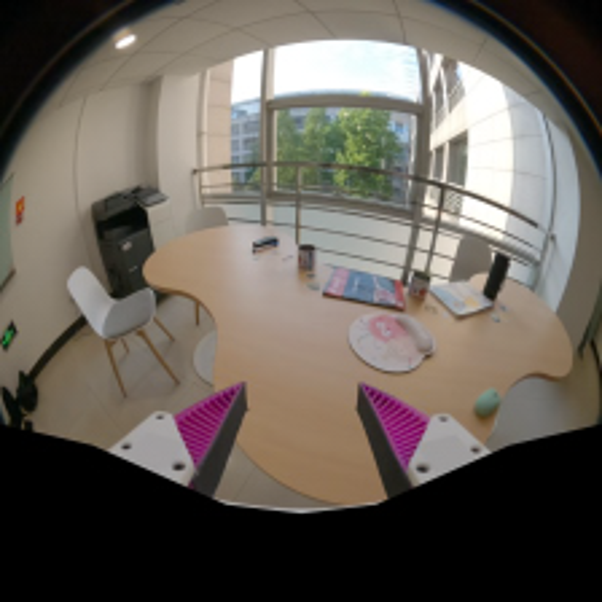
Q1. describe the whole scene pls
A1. It's a bright room with pale walls, light chairs and a wavy-edged wooden table with assorted small items on it. A big window behind a metal railing looks out on green trees and buildings. Two magenta ribbed gripper fingers reach in from the bottom and aren't holding anything.

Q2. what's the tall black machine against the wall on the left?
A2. It looks like an office printer or copier.

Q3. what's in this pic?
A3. A fisheye view of a small office meeting room, with a curvy wooden table holding a few items and an open gripper in the foreground.

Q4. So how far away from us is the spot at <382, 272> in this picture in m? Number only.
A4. 2.2

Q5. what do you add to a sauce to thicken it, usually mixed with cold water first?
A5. Cornstarch

